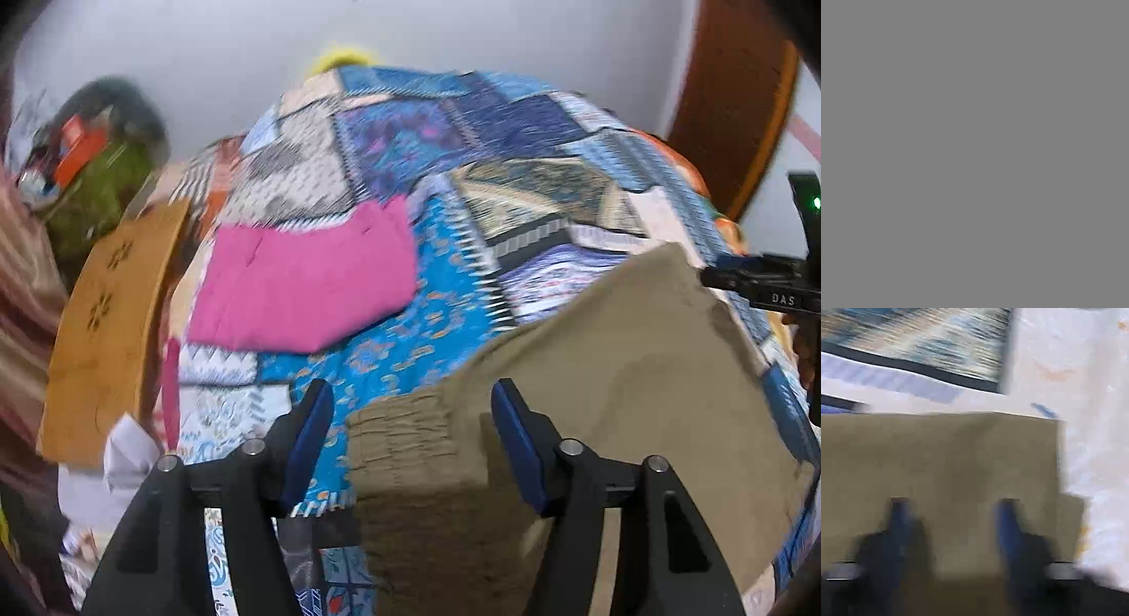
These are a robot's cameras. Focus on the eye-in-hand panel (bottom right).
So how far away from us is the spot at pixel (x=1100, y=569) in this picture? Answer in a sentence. I'd say 15.7 cm.
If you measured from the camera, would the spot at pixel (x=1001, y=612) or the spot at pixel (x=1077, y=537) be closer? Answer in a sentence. The spot at pixel (x=1001, y=612) is the nearer one.
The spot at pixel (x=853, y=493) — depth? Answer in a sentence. The spot at pixel (x=853, y=493) sits about 14.1 cm away.
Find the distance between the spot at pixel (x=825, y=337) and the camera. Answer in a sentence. I'd say 18.3 cm.
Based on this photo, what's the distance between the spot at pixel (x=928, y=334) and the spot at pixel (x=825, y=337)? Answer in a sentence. It comes to 6.7 cm.
